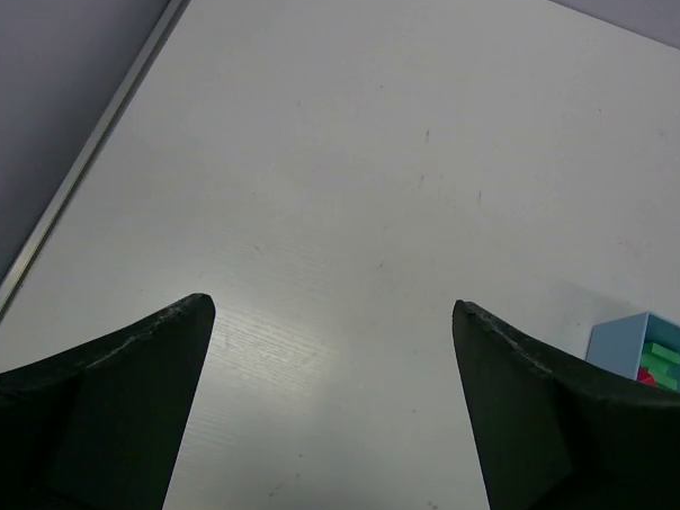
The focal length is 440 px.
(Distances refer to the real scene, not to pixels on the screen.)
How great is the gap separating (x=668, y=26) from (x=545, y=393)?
70.1 cm

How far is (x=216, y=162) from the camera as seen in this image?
43.4cm

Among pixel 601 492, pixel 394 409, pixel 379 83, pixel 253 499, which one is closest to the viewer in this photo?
pixel 601 492

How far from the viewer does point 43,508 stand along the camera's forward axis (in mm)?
74

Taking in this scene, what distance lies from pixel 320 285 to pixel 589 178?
0.325 metres

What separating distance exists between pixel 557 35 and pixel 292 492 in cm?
59.3

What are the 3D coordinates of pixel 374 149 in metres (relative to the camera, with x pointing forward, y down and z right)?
(0.460, -0.110, 0.036)

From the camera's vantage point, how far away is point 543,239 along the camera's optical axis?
0.453 m

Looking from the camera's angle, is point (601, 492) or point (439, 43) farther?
point (439, 43)

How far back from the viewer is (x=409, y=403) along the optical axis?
15.25 inches

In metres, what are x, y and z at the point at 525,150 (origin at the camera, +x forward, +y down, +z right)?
(0.484, -0.116, 0.205)

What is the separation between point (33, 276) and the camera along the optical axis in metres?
0.381

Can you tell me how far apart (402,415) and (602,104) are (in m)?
0.435

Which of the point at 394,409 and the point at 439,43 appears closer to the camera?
the point at 394,409

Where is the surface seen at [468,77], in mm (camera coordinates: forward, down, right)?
(505, -205, 149)

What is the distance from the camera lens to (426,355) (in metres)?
0.402

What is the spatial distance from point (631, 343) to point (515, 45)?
14.56 inches

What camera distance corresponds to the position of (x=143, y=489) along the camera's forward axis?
103mm

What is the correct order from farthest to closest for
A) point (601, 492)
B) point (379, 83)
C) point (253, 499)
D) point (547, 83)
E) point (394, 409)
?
point (547, 83) → point (379, 83) → point (394, 409) → point (253, 499) → point (601, 492)

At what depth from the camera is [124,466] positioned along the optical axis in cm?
9.4

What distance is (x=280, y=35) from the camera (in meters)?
0.491

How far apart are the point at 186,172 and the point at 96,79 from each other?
149mm

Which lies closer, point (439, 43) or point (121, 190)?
point (121, 190)
